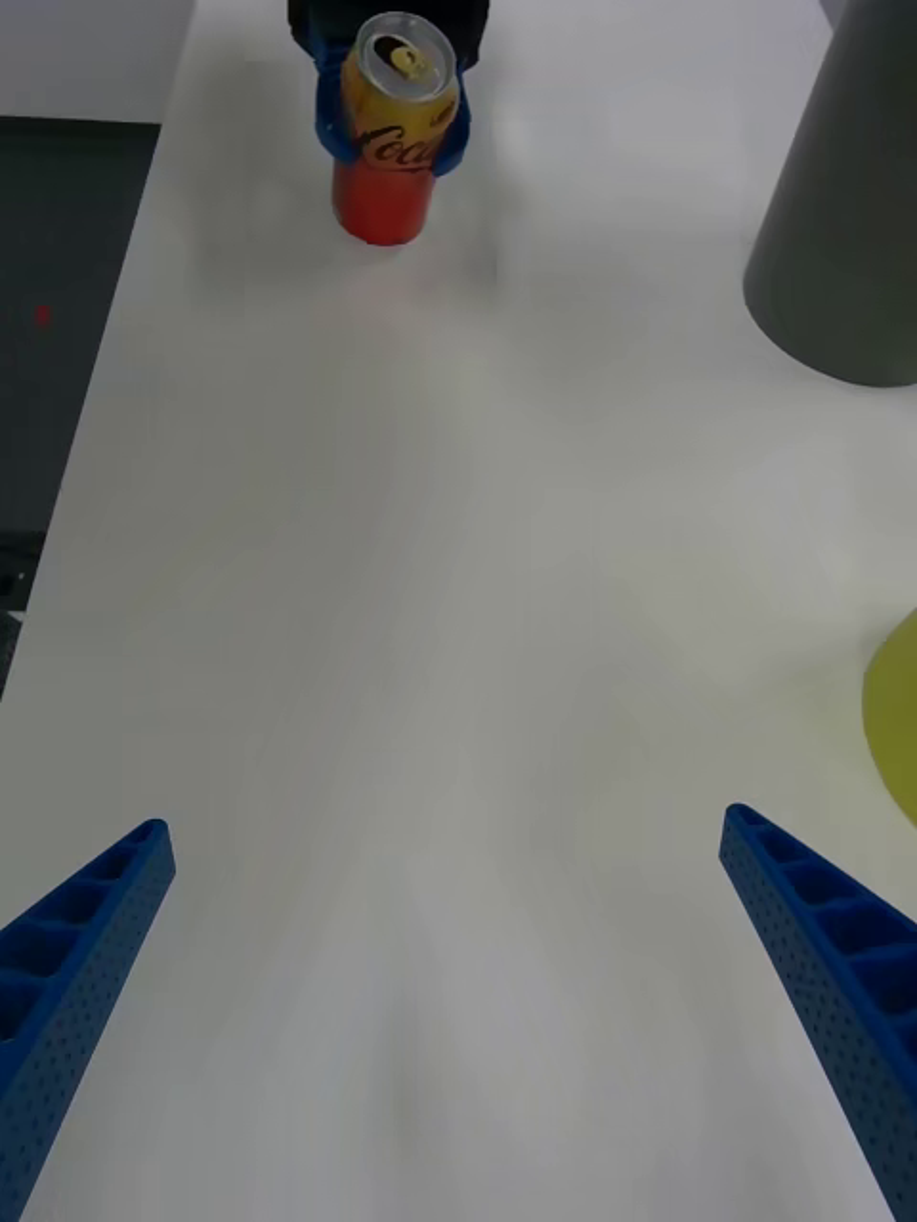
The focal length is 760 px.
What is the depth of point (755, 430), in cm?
48.2
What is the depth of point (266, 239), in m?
0.48
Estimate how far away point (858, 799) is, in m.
0.38
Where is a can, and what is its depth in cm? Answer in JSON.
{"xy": [400, 90], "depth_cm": 37.7}
